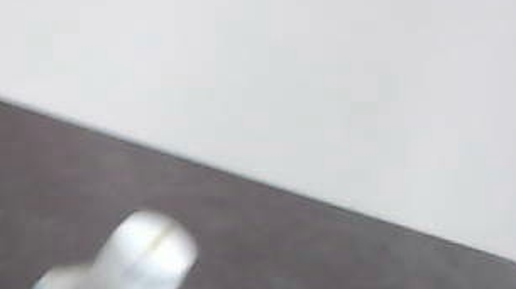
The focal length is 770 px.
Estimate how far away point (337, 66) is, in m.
0.86
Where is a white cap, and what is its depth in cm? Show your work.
Location: (142, 262)
Edges: (109, 236), (179, 283)
Size in pixels = sqrt((179 - 109)**2 + (283 - 236)**2) = 84 px
Actual size ~ 3.0 cm
Distance from the camera = focal length * actual size / size in pixels = 770 * 3.0 / 84 = 27.5 cm
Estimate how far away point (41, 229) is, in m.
0.64
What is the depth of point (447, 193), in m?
1.04
